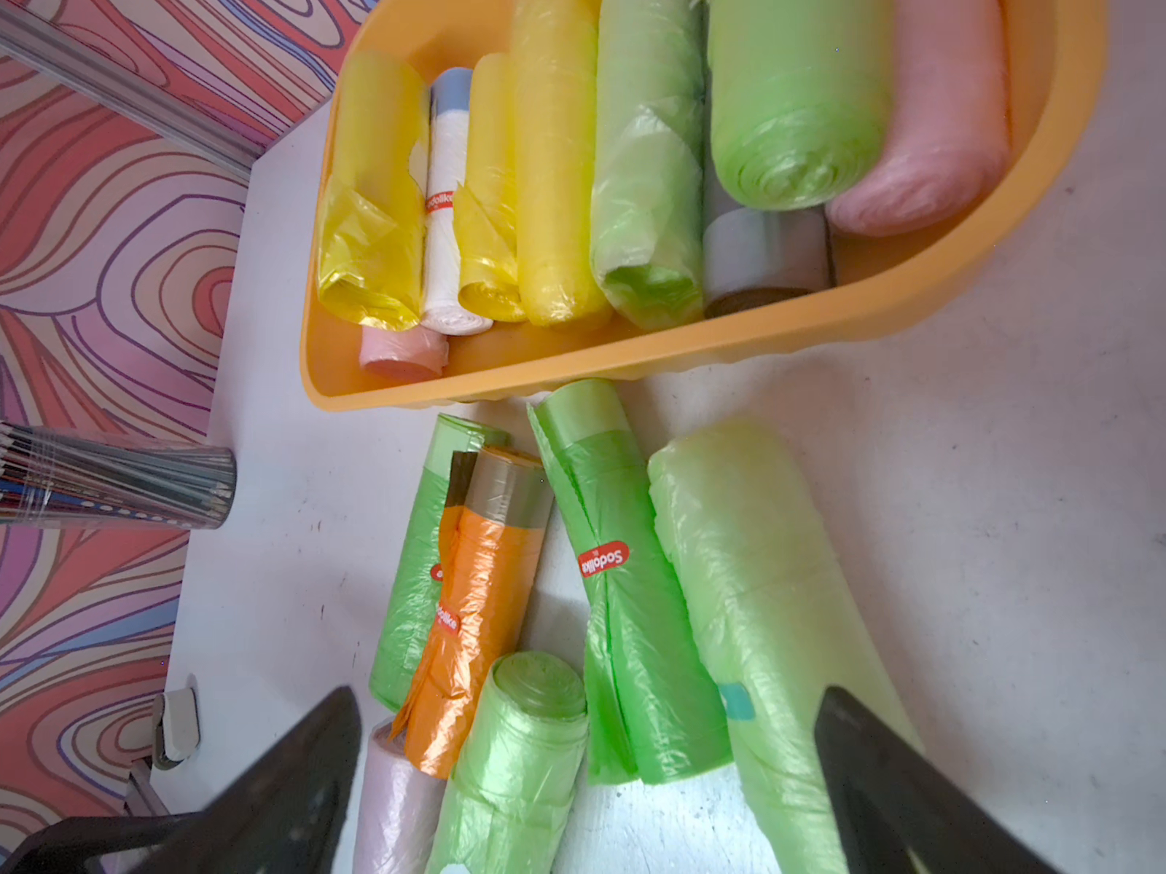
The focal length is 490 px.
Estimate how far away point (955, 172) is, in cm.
14.6
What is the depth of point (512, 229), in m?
0.25
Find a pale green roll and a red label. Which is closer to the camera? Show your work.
Pale green roll: pixel (796, 56), depth ≈ 12.3 cm
Red label: pixel (607, 556), depth ≈ 19.4 cm
Compare the depths: 12.3 < 19.4
Closer: pale green roll
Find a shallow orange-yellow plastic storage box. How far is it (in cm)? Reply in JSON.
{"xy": [904, 274], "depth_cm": 11.7}
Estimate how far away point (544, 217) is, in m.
0.23
